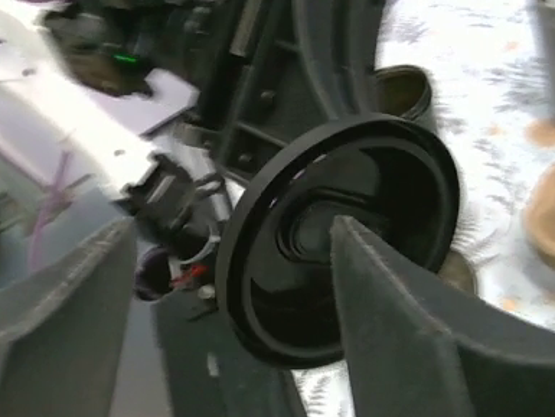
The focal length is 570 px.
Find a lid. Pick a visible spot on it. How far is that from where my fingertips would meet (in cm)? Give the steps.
Where the fingertips would meet: at (233, 229), depth ≈ 14.9 cm
Lid: at (371, 168), depth ≈ 18.9 cm
Forward = object depth - fingertip depth = 18.9 - 14.9 = 4.0 cm
Right of the fingertips ≈ 4.6 cm
Down from the fingertips ≈ -1.5 cm
Distance = √(forward² + right² + down²) = √(4.0² + 4.6² + (-1.5)²) = 6.3 cm
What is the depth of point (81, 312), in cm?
10.0
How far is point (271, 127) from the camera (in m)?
0.25
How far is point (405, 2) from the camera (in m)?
0.86
